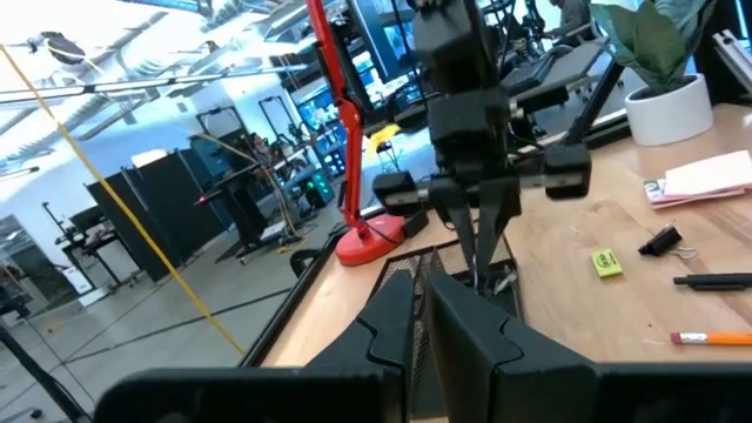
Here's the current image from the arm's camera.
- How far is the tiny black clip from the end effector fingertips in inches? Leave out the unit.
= 14.1
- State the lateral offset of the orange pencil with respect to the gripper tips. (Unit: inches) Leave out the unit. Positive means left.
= -8.0
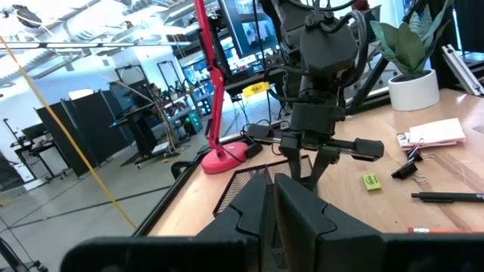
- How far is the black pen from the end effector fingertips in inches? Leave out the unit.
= 12.2
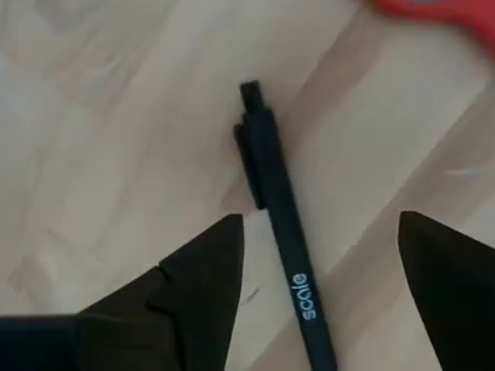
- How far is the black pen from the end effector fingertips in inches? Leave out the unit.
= 1.3
